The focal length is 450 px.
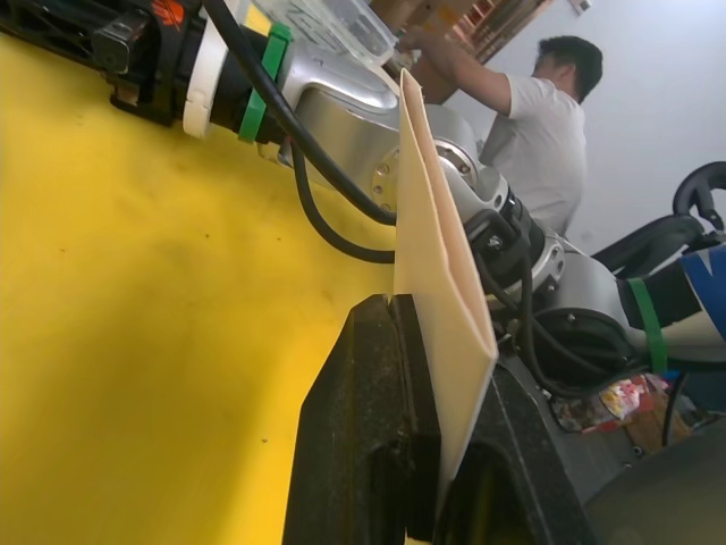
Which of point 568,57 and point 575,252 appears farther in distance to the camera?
point 568,57

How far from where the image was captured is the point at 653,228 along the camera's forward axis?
0.870 m

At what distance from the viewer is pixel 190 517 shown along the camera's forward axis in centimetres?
14.1

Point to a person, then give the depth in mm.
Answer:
[543,126], 1172 mm

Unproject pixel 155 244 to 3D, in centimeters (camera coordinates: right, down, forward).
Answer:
(-8.9, -1.1, 19.0)

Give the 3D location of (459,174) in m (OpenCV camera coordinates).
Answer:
(0.049, -0.048, 0.226)

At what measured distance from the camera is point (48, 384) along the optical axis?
133 millimetres

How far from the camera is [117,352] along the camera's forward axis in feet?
0.503

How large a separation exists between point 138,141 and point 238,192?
0.178 feet

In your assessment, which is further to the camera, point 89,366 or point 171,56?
point 171,56

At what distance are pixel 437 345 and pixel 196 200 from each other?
0.614ft

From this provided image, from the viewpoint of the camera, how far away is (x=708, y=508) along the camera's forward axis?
0.196 meters

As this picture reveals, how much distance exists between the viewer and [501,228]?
0.236 m

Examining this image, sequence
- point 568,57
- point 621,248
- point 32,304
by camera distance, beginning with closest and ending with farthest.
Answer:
point 32,304 → point 621,248 → point 568,57

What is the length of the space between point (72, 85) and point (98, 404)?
0.151m

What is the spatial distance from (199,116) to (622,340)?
0.867 ft

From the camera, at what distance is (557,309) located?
0.267 metres

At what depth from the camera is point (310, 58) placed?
0.211 metres
